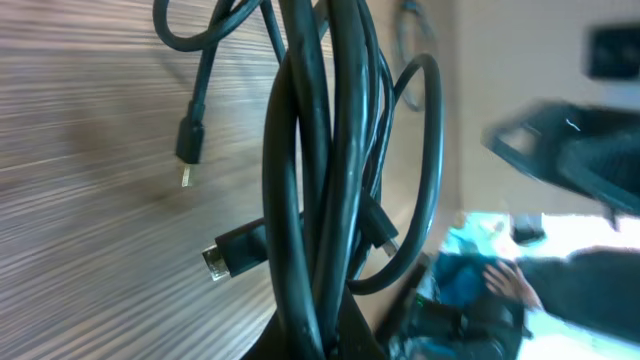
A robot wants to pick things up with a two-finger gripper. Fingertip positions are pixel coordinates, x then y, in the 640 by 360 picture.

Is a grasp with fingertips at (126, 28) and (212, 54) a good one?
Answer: Yes

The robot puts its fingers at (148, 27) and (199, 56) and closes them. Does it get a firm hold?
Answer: Yes

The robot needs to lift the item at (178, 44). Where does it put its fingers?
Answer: [[129, 37], [210, 56]]

